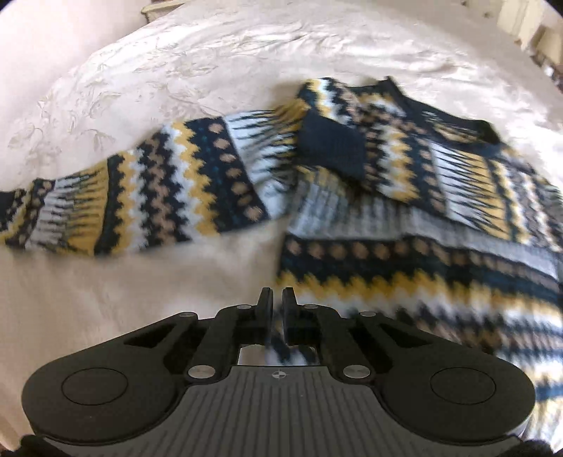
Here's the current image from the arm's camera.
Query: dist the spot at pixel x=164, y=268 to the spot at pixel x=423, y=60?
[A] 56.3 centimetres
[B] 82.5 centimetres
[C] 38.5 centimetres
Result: A
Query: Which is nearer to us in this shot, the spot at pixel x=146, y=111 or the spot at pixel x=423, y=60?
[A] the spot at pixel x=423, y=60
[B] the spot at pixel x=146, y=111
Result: B
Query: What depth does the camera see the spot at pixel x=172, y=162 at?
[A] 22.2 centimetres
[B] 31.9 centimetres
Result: A
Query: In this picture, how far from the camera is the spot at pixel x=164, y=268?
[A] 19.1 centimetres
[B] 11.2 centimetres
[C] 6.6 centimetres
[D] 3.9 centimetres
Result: A
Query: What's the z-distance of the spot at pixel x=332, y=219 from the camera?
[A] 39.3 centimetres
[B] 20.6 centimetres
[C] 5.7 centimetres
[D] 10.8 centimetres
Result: B
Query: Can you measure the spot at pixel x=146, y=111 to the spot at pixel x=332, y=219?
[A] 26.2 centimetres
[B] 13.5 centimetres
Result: A
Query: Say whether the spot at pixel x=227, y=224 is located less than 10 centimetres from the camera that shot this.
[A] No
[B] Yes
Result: A
